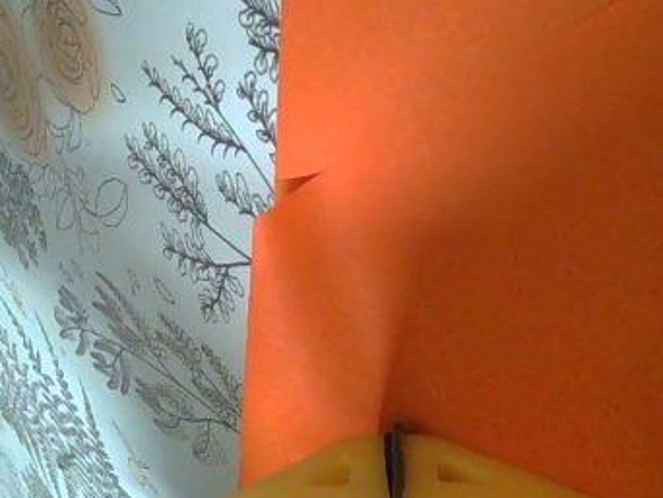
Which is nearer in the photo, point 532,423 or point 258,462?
point 532,423

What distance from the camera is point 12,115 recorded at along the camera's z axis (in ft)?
0.581

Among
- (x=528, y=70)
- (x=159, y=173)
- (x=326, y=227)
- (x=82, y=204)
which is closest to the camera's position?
(x=528, y=70)

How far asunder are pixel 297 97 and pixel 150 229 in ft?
0.193

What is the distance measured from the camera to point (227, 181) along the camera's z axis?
4.23 inches

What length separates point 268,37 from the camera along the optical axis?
3.42 inches

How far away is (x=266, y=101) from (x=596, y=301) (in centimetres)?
4.7

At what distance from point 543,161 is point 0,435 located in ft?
1.213

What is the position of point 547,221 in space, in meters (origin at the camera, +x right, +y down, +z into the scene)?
(0.020, -0.002, 0.067)

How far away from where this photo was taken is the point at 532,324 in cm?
7.3

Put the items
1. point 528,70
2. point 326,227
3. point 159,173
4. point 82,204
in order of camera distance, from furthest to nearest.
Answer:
point 82,204 → point 159,173 → point 326,227 → point 528,70

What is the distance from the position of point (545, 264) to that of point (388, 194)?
19 millimetres

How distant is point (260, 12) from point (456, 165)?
0.031 meters

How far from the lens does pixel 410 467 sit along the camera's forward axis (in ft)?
0.267

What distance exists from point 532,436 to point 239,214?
2.01 inches

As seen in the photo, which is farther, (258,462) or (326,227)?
(258,462)

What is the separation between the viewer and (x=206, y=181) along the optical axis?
0.112m

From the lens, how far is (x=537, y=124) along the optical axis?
2.51 inches

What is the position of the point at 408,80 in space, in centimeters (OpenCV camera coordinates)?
(0.7, -1.6, 7.2)

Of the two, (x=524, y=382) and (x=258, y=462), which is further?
(x=258, y=462)

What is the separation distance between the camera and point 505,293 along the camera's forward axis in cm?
7.4

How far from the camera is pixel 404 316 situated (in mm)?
85

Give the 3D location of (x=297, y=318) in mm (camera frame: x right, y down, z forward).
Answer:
(-4, 9, 102)
